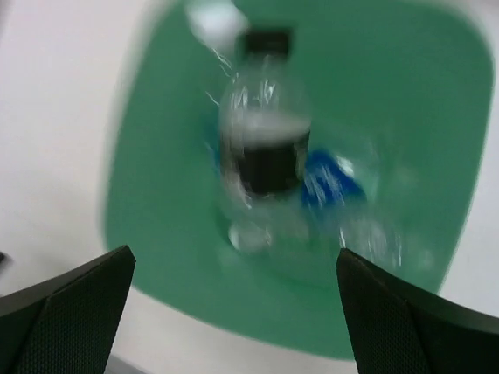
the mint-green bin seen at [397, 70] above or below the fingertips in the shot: Above.
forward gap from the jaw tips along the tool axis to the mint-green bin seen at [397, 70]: 13 centimeters.
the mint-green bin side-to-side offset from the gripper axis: 10 centimeters to the right.
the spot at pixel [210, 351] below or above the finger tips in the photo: Below.
